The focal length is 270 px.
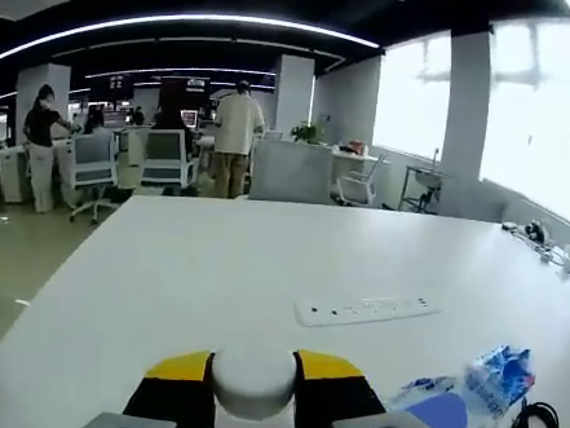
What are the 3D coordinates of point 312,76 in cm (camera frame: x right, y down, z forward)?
(65.1, -298.0, 540.1)

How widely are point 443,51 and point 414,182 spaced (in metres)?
1.850

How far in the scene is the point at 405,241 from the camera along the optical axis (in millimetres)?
762

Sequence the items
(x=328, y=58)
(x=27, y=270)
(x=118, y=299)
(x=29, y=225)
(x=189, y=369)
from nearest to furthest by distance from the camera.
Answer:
(x=189, y=369), (x=118, y=299), (x=27, y=270), (x=29, y=225), (x=328, y=58)

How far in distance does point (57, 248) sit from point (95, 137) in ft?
3.701

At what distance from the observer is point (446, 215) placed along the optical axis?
2706 mm

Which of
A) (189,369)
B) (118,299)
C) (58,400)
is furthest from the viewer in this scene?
(118,299)

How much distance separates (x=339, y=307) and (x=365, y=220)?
0.508m

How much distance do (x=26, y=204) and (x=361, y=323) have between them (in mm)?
4241

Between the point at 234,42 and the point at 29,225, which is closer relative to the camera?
the point at 29,225

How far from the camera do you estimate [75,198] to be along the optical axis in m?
2.599

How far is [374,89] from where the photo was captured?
4265mm

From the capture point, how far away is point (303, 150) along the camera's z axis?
1.569 metres

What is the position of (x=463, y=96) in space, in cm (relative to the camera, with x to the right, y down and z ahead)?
(204.4, -134.2, 238.4)

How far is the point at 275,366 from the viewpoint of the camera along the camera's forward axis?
0.292 feet

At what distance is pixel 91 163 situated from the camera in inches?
84.81

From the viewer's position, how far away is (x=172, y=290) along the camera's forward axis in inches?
16.04

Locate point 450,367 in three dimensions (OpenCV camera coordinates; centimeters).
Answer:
(25.5, 21.9, 30.2)

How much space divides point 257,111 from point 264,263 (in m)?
2.334

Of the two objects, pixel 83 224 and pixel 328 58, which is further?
pixel 328 58

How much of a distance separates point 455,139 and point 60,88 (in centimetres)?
608.2

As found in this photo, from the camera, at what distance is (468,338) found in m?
0.364

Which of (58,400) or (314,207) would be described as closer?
(58,400)
